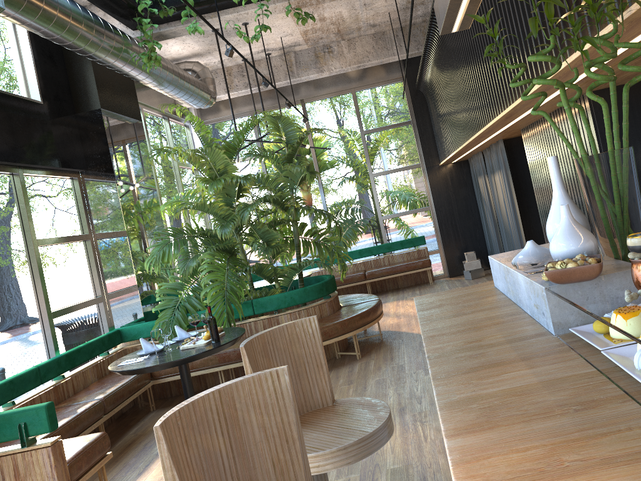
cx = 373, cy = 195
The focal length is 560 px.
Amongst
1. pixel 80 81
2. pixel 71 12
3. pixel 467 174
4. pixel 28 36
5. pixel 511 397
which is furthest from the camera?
pixel 467 174

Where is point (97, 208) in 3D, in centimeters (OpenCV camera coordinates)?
(-307, 14, 620)

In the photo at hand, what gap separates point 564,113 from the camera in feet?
14.7

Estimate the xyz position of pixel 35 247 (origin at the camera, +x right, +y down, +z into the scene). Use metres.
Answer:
(-3.15, 0.48, 5.18)

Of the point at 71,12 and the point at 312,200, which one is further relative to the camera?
the point at 312,200

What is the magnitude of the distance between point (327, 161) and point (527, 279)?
8618 millimetres

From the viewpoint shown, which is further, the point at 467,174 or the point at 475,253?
the point at 467,174

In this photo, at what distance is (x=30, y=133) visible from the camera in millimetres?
5336

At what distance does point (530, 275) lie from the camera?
77.4 inches

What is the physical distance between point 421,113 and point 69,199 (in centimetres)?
604

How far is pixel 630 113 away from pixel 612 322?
10.3 ft

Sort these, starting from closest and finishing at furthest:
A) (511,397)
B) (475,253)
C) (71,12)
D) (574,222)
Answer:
(511,397) → (574,222) → (71,12) → (475,253)

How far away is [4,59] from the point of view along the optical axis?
5.31m

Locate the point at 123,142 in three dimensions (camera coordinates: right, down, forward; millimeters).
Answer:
(-2961, -634, 6583)

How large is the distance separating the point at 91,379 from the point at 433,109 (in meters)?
6.35

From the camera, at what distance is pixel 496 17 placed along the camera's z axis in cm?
395

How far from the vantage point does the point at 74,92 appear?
6.22m

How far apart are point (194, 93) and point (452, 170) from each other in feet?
15.4

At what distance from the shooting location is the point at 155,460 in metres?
4.29

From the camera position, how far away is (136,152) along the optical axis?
6858 millimetres

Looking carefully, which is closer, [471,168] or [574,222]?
[574,222]

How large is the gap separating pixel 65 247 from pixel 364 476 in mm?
4132

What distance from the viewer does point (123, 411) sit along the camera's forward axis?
19.1 feet
